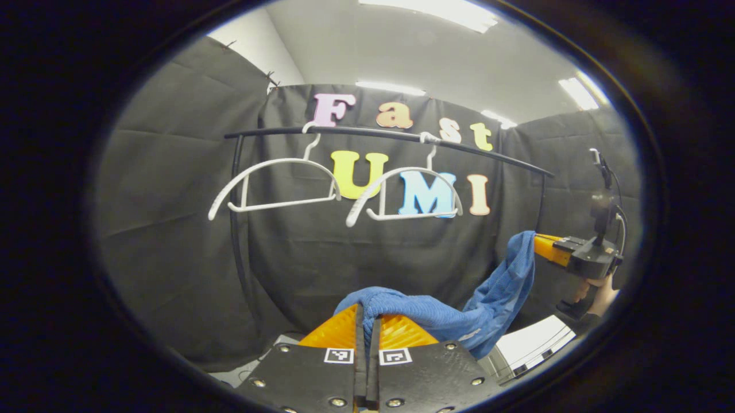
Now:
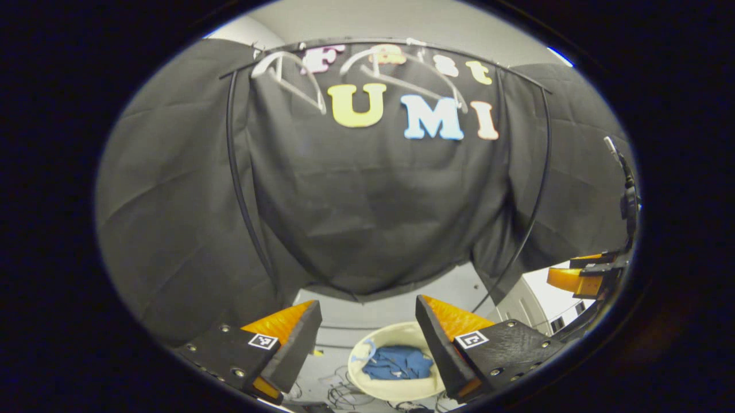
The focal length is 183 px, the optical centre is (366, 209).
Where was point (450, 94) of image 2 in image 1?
[449, 168]
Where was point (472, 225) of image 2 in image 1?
[455, 294]
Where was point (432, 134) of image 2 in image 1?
[425, 213]
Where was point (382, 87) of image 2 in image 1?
[384, 157]
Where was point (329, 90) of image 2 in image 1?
[333, 154]
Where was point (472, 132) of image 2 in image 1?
[465, 209]
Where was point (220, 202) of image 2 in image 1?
[216, 250]
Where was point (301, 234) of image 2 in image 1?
[288, 292]
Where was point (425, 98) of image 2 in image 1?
[423, 174]
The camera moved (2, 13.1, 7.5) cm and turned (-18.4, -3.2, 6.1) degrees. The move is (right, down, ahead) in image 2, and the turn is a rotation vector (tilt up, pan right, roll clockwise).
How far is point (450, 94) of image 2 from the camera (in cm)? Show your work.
In image 1: (449, 168)
Lens distortion: too large to triangulate
Estimated depth ≈ 83.6 cm
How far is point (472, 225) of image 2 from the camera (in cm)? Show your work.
In image 1: (455, 294)
Lens distortion: too large to triangulate
Estimated depth ≈ 112.2 cm
